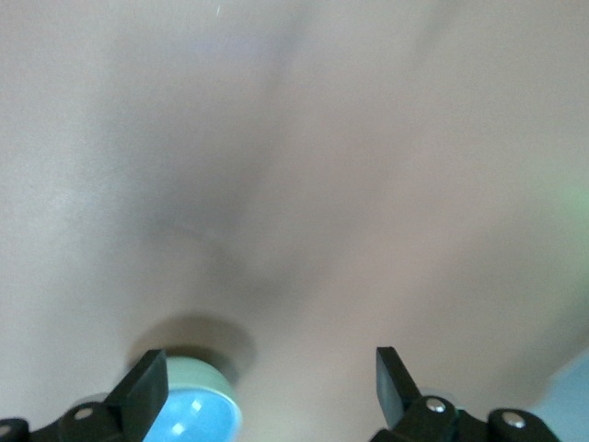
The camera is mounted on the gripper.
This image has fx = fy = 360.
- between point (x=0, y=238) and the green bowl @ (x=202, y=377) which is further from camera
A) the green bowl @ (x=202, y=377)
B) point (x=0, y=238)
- A) the green bowl @ (x=202, y=377)
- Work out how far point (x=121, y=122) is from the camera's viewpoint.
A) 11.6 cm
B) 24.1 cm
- B) 24.1 cm
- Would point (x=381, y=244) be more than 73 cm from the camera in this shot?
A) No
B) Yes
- A) No
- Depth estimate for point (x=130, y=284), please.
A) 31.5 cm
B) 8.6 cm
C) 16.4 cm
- A) 31.5 cm
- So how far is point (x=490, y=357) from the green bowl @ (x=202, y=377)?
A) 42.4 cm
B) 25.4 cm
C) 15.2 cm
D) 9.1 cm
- A) 42.4 cm
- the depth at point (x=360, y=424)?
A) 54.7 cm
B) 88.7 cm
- A) 54.7 cm
